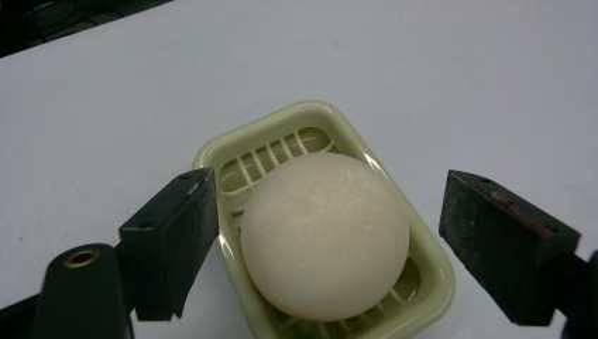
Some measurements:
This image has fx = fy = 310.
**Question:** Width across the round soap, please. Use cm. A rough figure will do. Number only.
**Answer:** 6

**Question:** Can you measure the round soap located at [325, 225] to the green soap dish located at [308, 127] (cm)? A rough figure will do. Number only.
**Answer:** 7

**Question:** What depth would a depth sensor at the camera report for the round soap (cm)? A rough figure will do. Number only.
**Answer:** 11

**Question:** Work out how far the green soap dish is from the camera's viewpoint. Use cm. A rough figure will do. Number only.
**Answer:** 17

